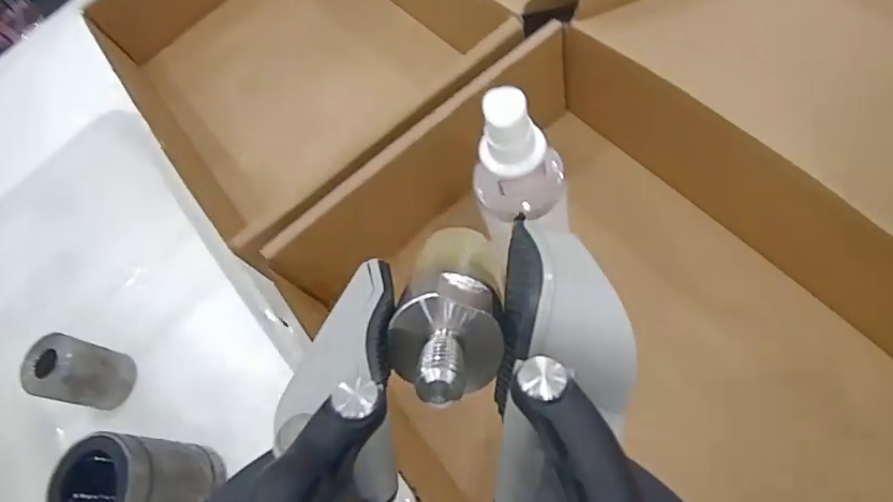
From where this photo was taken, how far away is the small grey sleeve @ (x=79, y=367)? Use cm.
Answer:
Approximately 29.3 centimetres.
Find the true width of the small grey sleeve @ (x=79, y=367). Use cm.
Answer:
Approximately 3.8 centimetres.
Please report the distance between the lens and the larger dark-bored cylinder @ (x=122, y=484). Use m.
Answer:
Approximately 0.226 metres.
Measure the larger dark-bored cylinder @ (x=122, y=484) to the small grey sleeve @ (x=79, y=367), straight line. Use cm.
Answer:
Approximately 10.5 centimetres.
